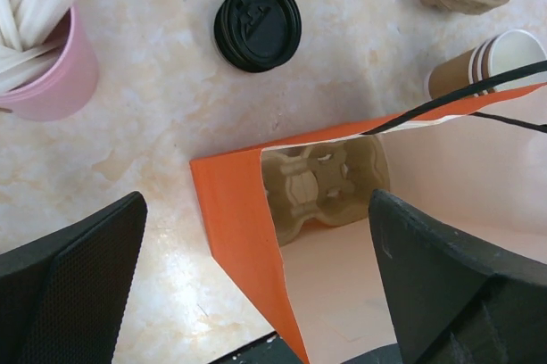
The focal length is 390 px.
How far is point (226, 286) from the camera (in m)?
0.441
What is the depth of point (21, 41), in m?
0.301
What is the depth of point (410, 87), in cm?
52.3
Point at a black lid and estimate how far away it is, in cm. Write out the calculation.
Pixel: (257, 22)
Edge pixels: (218, 46), (296, 7)
Apparent size = √((296 - 218)² + (46 - 7)²) = 87 px
Physical size ≈ 9.9 cm
Depth = focal length · physical size / apparent size = 390 · 9.9 / 87 = 44.4 cm
